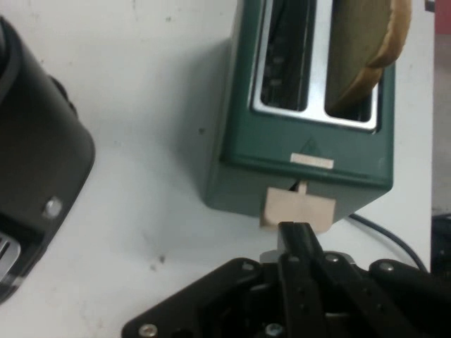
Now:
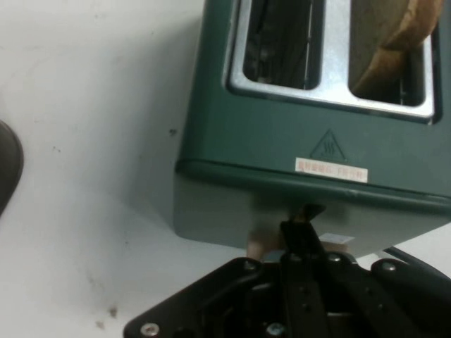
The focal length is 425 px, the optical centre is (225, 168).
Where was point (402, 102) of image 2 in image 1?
[358, 119]
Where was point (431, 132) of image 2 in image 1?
[374, 138]
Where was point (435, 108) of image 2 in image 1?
[377, 123]
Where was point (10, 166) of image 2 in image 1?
[89, 154]
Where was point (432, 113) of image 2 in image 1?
[375, 126]
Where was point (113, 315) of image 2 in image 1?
[162, 262]
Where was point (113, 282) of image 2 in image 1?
[161, 238]
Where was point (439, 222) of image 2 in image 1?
[375, 193]
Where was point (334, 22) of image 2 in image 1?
[317, 67]
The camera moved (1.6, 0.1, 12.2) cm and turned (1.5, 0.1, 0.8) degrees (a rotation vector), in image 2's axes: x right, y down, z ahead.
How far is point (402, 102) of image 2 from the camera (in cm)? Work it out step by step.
Same point in image 1: (358, 119)
Lens distortion: small
Without the rotation = (358, 119) rotated by (-1.5, -0.1, -0.8) degrees = (356, 128)
Disparity in x = 356 − 402 = -46 px
Pixels from centre = 356 − 225 = 131 px
Depth = (focal length × move right − pixels from centre × move ahead) / disparity = (425 × 1.6 − 131 × 12.2) / (-46) = (680 − 1598.2) / (-46) = -918.2 / (-46) = 20.0 cm
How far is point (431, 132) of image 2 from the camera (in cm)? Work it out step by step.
Same point in image 1: (374, 138)
Lens distortion: small
Without the rotation = (374, 138) rotated by (-1.5, -0.1, -0.8) degrees = (373, 147)
Disparity in x = 373 − 431 = -58 px
Pixels from centre = 373 − 225 = 148 px
Depth = (focal length × move right − pixels from centre × move ahead) / disparity = (425 × 1.6 − 148 × 12.2) / (-58) = (680 − 1805.6) / (-58) = -1125.6 / (-58) = 19.4 cm
